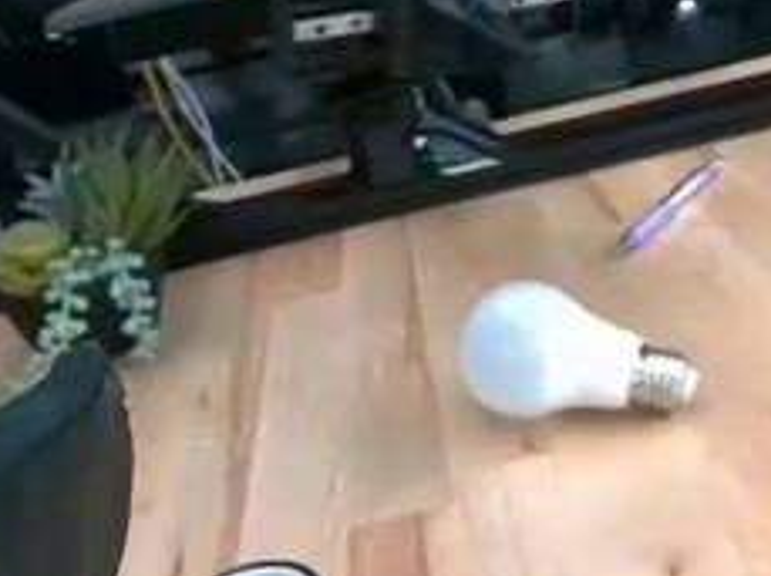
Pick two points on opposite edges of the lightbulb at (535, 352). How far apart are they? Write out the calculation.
True size ≈ 9.0 cm
Edge pixels: (462, 352), (671, 352)
Size in pixels = 671 - 462 = 209 px
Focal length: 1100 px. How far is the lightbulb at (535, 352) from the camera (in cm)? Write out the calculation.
Depth = focal length · true size / size in pixels = 1100 · 9.0 / 209 = 47.4 cm
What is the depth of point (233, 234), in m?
0.78
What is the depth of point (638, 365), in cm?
45.9
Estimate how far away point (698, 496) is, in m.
0.40
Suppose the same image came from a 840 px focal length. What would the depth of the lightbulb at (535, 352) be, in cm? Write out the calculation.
Depth = focal length · true size / size in pixels = 840 · 9.0 / 209 = 36.2 cm
